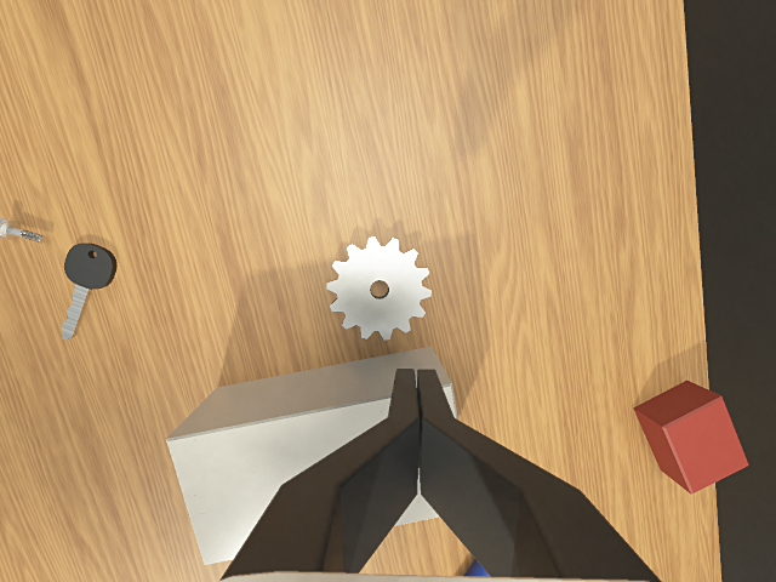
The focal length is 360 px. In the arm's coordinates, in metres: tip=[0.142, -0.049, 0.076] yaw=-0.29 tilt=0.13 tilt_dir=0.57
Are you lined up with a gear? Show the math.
Gear: pixel (370, 272)
Spot straight below the gripper: (394, 332)
Offset right in the image ≈ -0.013 m
Offset up in the image ≈ 0.033 m
Image right, in the arm's axes = (cos(yaw), sin(yaw)) = (cos(-0.29), sin(-0.29)) = (0.958, -0.286)
Image up, in the arm's axes = (-sin(yaw), cos(yaw)) = (0.286, 0.958)
Move = offset right × image right + offset up × image up = -0.013 × (0.958, -0.286) + 0.033 × (0.286, 0.958) = (-0.003, 0.035) m
Goal = tip + move = (0.142, -0.049) + (-0.003, 0.035) = (0.139, -0.014) m
Distance to move = √((-0.003)² + 0.035²) = 0.035 m
Lined up (within 0.02 m)? 0.035 ≥ 0.02, so no
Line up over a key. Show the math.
Key: pixel (85, 280)
Spot straight below the gripper: (394, 332)
Offset right in the image ≈ -0.153 m
Offset up in the image ≈ 0.029 m
Image right, in the arm's axes = (cos(yaw), sin(yaw)) = (cos(-0.29), sin(-0.29)) = (0.958, -0.286)
Image up, in the arm's axes = (-sin(yaw), cos(yaw)) = (0.286, 0.958)
Move = offset right × image right + offset up × image up = -0.153 × (0.958, -0.286) + 0.029 × (0.286, 0.958) = (-0.138, 0.072) m
Goal = tip + move = (0.142, -0.049) + (-0.138, 0.072) = (0.004, 0.023) m
Distance to move = √((-0.138)² + 0.072²) = 0.156 m
Lined up to begin with (within 0.02 m)? 0.156 ≥ 0.02, so no
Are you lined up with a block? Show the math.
Block: pixel (280, 440)
Spot straight below the gripper: (394, 332)
Offset right in the image ≈ -0.050 m
Offset up in the image ≈ -0.031 m
Image right, in the arm's axes = (cos(yaw), sin(yaw)) = (cos(-0.29), sin(-0.29)) = (0.958, -0.286)
Image up, in the arm's axes = (-sin(yaw), cos(yaw)) = (0.286, 0.958)
Move = offset right × image right + offset up × image up = -0.050 × (0.958, -0.286) + (-0.031) × (0.286, 0.958) = (-0.057, -0.015) m
Goal = tip + move = (0.142, -0.049) + (-0.057, -0.015) = (0.085, -0.064) m
Distance to move = √((-0.057)² + (-0.015)²) = 0.059 m
Lined up (within 0.02 m)? 0.059 ≥ 0.02, so no
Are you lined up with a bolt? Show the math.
Bolt: pixel (15, 230)
Spot straight below the gripper: (394, 332)
Offset right in the image ≈ -0.180 m
Offset up in the image ≈ 0.053 m
Image right, in the arm's axes = (cos(yaw), sin(yaw)) = (cos(-0.29), sin(-0.29)) = (0.958, -0.286)
Image up, in the arm's axes = (-sin(yaw), cos(yaw)) = (0.286, 0.958)
Move = offset right × image right + offset up × image up = -0.180 × (0.958, -0.286) + 0.053 × (0.286, 0.958) = (-0.157, 0.102) m
Goal = tip + move = (0.142, -0.049) + (-0.157, 0.102) = (-0.015, 0.053) m
Distance to move = √((-0.157)² + 0.102²) = 0.187 m
Lined up (within 0.02 m)? 0.187 ≥ 0.02, so no
